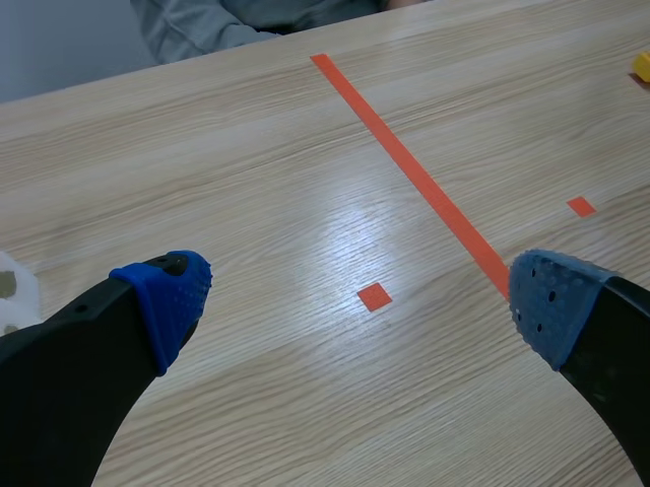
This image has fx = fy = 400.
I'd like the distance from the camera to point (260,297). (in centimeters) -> Approx. 30.5 cm
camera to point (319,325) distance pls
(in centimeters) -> Approx. 29.3 cm
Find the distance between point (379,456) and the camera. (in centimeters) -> Approx. 24.5 cm
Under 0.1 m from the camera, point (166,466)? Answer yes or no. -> No
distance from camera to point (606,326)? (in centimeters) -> Approx. 7.6 cm
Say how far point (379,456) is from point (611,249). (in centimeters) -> Approx. 25.7 cm
